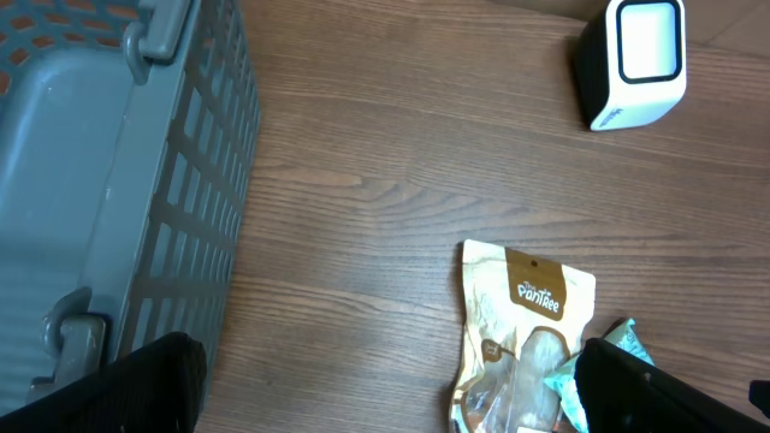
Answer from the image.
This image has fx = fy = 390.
1. Under 50 centimeters from my fingertips to the brown pouch?
yep
2. Determine the axial distance between the fingertips and the grey basket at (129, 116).
9.0 centimeters
3. In which direction and by how much should the end effector translate sideways to align with the grey basket?
left by 10.5 centimeters
